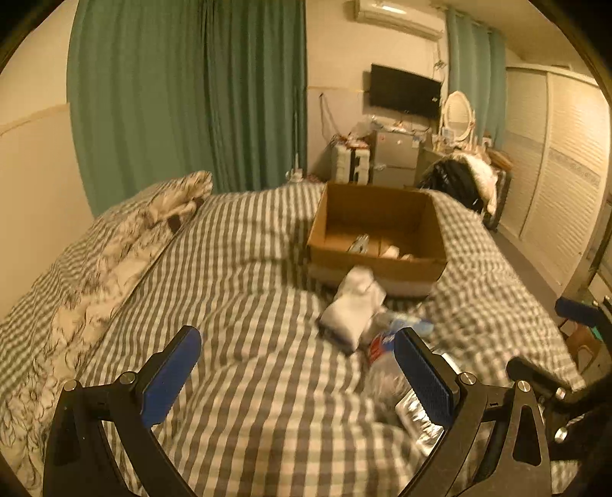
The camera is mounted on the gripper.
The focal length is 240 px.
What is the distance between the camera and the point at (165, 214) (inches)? 19.8
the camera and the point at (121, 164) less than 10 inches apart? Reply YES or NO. NO
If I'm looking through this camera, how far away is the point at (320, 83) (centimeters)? 166.9
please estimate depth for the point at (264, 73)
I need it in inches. 63.2
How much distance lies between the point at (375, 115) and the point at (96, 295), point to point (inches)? 90.9
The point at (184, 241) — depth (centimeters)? 45.2
